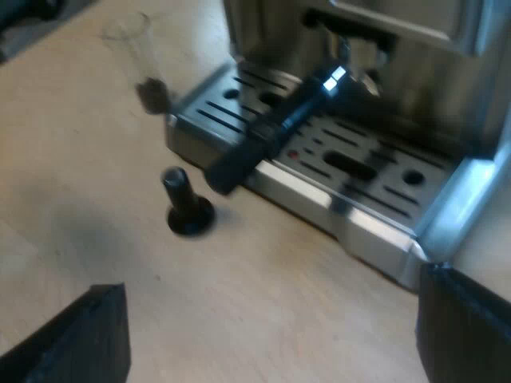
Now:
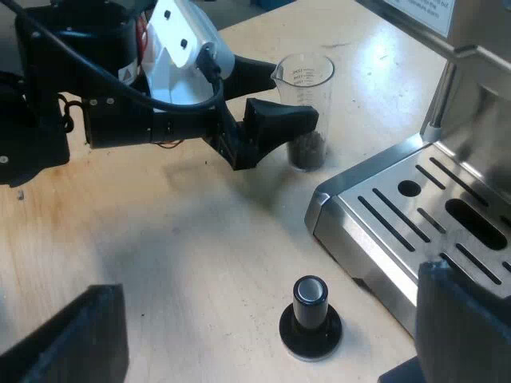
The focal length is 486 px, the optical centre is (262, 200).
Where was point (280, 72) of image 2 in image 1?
[105, 32]
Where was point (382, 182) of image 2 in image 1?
[211, 95]
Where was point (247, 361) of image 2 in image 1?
[148, 252]
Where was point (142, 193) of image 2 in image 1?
[26, 170]
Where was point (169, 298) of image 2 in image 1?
[74, 234]
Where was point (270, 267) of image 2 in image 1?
[149, 187]
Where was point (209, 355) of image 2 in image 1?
[117, 259]
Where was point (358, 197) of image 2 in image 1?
[196, 110]
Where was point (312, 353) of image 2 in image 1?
[194, 228]
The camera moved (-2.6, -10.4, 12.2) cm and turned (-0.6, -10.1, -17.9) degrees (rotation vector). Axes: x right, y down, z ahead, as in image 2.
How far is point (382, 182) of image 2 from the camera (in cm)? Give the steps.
In image 1: (211, 95)
Lens distortion: small
Corrected for the turn = (211, 95) rotated by (0.6, 10.1, 17.9) degrees = (331, 92)
Parallax in y = 92 − 182 = -90 px
Pixels from centre = 92 − 200 = -108 px
Depth = (focal length × move down − pixels from centre × move ahead) / parallax = (486 × (-10.4) − (-108) × 12.2) / (-90) = (-5054.4 − (-1317.6)) / (-90) = -3736.8 / (-90) = 41.5 cm
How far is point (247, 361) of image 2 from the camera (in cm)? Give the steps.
In image 1: (148, 252)
Lens distortion: small
Corrected for the turn = (148, 252) rotated by (0.6, 10.1, 17.9) degrees = (225, 222)
Parallax in y = 222 − 361 = -139 px
Pixels from centre = 222 − 200 = 22 px
Depth = (focal length × move down − pixels from centre × move ahead) / parallax = (486 × (-10.4) − 22 × 12.2) / (-139) = (-5054.4 − 268.4) / (-139) = -5322.8 / (-139) = 38.3 cm
